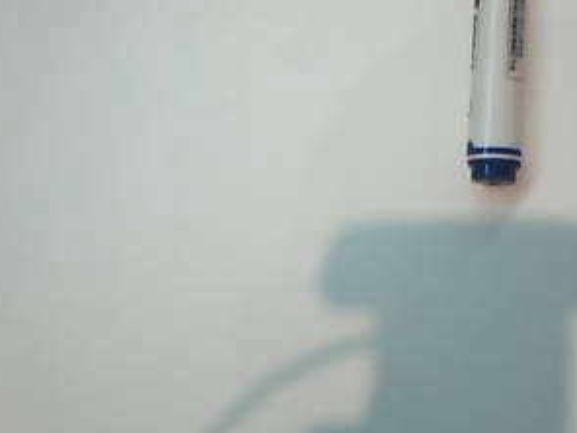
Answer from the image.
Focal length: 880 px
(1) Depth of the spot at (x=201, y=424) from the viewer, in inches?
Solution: 11.1in
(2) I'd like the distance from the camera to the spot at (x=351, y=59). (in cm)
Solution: 27.7cm
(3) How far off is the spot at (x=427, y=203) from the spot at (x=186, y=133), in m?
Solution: 0.085m
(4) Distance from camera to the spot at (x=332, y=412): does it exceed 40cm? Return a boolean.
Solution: false
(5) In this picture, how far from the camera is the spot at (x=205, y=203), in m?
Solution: 0.290m
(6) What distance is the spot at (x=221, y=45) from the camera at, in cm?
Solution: 29.3cm
